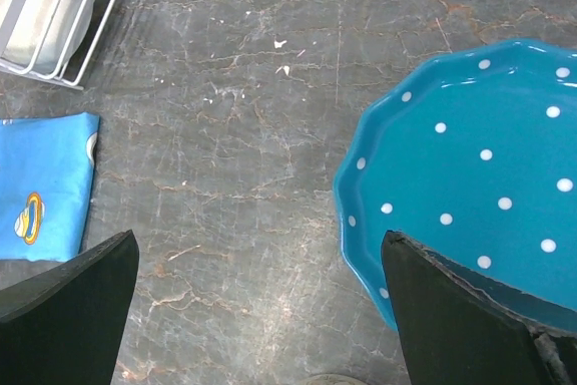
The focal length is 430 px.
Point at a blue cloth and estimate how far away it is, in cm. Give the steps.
Pixel: (16, 216)
Edges: (6, 258), (21, 120)
Span in pixels = sqrt((21 - 6)^2 + (258 - 120)^2) = 139 px
Actual span: about 14.5 cm
Depth = focal length * actual span / span in pixels = 430 * 14.5 / 139 = 44.9 cm
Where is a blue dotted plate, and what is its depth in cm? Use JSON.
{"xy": [517, 160], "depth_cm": 26.4}
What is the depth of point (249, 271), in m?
0.335
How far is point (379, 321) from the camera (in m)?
0.291
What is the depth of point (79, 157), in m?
0.414
